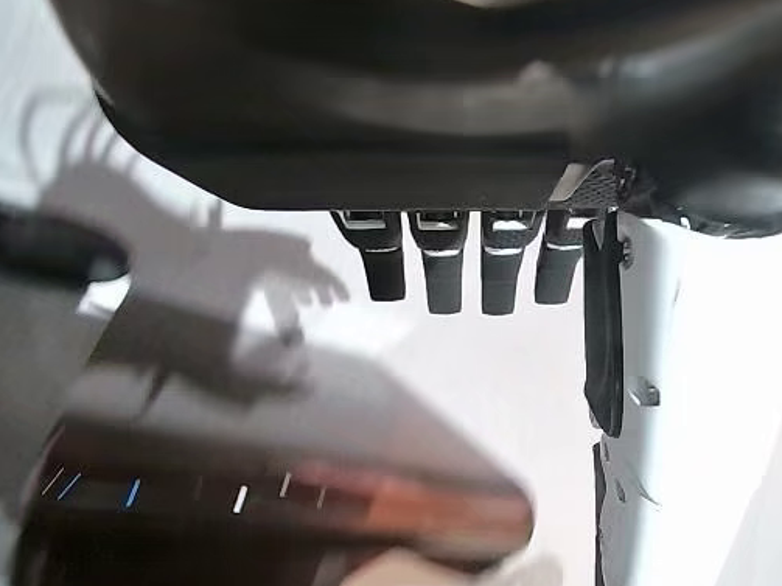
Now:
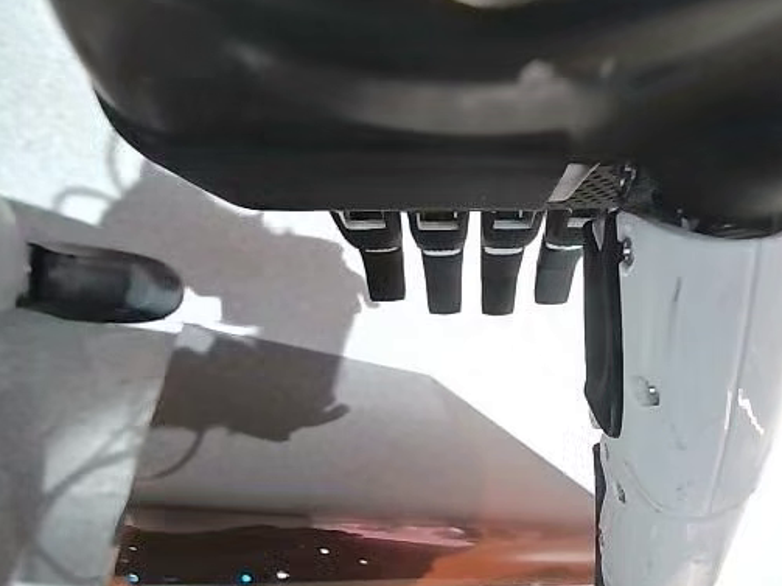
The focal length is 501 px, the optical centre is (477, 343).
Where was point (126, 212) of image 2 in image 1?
[75, 177]
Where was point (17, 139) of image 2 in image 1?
out of view
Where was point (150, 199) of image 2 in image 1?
[100, 167]
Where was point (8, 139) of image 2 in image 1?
out of view
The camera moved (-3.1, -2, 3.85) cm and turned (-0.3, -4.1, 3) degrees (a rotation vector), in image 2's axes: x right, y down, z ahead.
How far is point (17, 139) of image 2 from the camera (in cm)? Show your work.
Match in image 1: out of view, so can't triangulate
Depth ≈ 42.8 cm
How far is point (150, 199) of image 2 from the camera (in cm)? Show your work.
Match in image 1: (100, 167)
Lens distortion: small
Without the rotation = (100, 167) rotated by (0.3, 4.1, -3) degrees = (145, 191)
Shift in y = 191 - 199 = -8 px, too small to triangulate
Depth ≈ 47.6 cm
